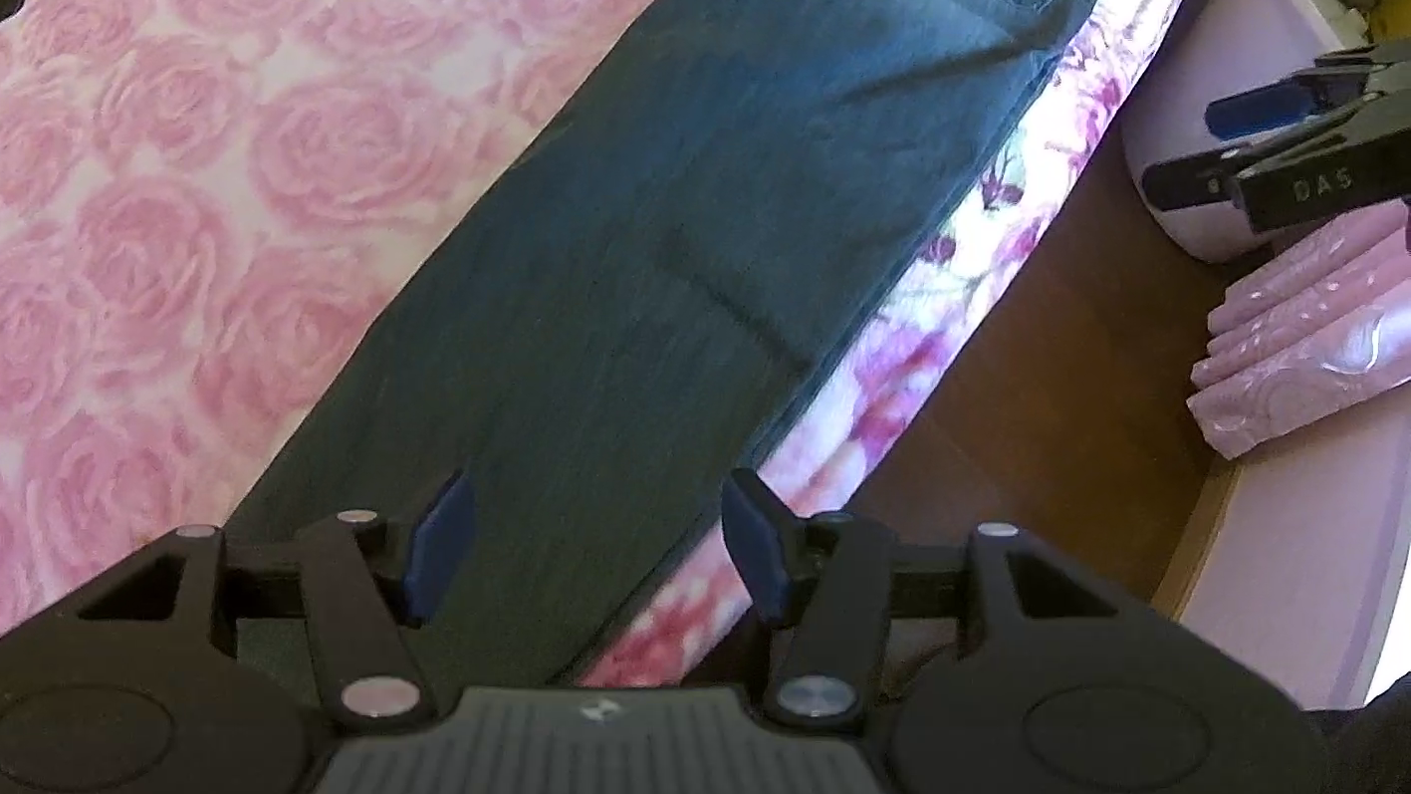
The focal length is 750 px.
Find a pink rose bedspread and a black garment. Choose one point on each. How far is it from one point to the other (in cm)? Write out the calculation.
Pink rose bedspread: at (296, 24), depth ≈ 40.4 cm
Black garment: at (644, 303), depth ≈ 34.9 cm
Offset across the image ≈ 27.7 cm
Depth offset = 40.4 - 34.9 = 5.5 cm
Straight-line distance = √(offset across the image² + depth offset²) = √(27.7² + 5.5²) = 28.2 cm
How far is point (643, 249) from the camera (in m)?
0.359
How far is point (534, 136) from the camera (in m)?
0.384
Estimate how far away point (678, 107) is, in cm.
39.0
